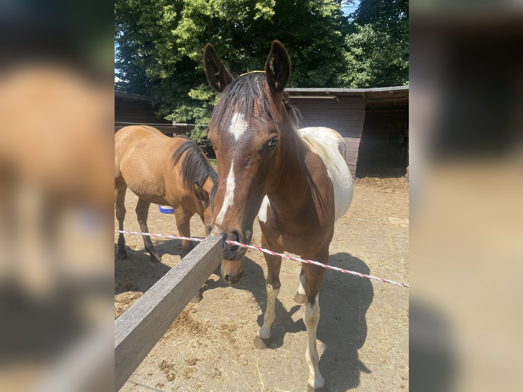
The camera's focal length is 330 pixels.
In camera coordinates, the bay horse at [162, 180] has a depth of two hundred fifty-six centimetres.
